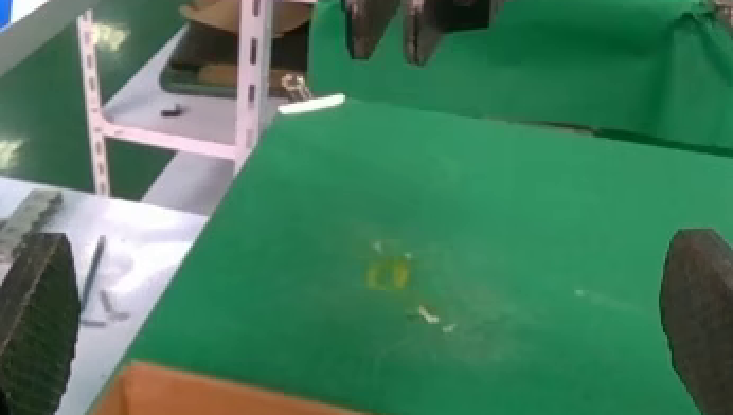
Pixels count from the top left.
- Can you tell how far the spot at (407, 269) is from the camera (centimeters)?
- 76.0 cm
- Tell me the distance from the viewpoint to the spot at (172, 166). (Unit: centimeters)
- 214.4 cm
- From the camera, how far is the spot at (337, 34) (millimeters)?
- 1422 mm
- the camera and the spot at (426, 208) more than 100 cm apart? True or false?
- False
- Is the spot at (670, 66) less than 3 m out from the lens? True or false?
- True
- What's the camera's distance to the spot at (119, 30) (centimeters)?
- 249.3 cm
